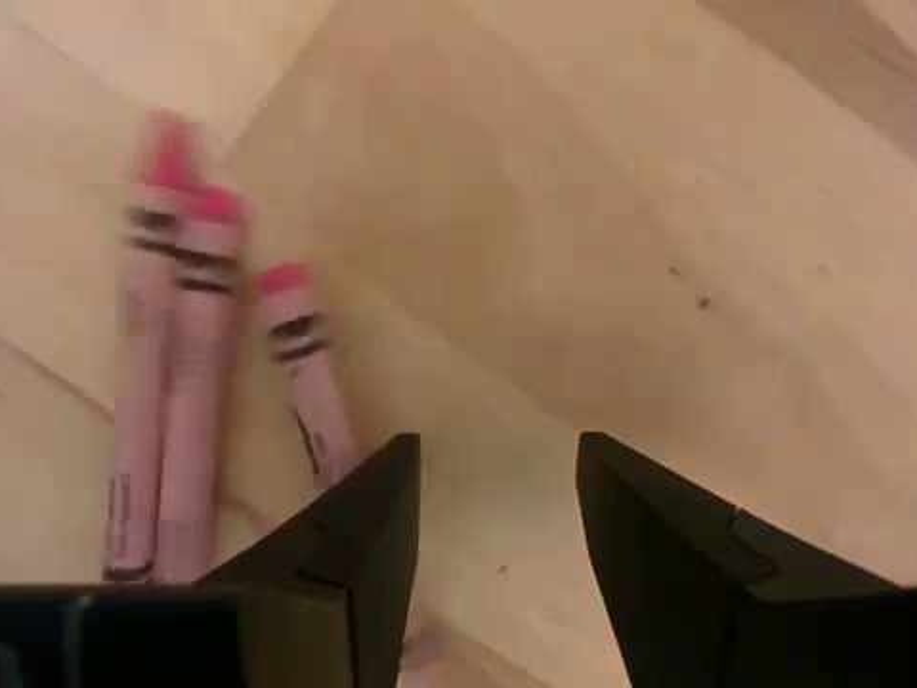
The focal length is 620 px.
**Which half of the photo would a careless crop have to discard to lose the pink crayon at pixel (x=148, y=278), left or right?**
left

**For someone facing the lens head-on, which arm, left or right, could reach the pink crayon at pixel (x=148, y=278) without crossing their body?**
right

